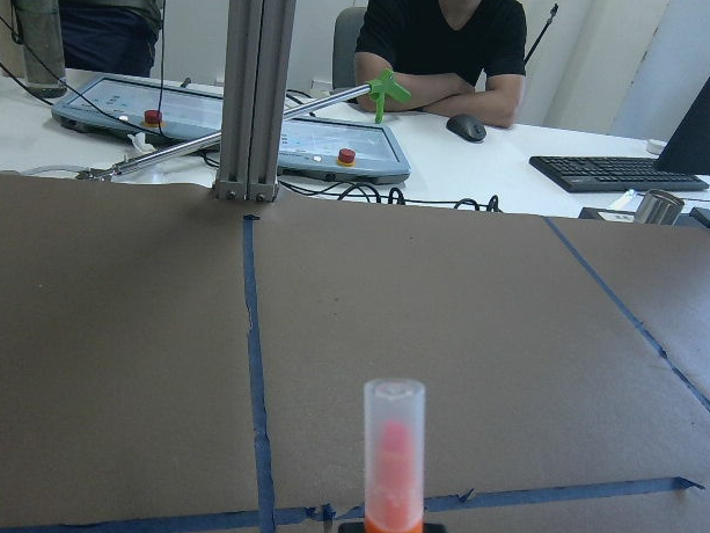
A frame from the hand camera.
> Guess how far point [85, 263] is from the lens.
47.8 centimeters
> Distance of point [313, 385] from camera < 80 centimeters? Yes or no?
yes
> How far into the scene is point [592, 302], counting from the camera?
58.4 centimeters
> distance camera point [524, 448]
40.1 centimeters
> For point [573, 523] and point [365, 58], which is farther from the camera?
point [365, 58]
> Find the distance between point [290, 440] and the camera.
36.8 centimeters
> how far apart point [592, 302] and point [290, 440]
38.0 centimeters
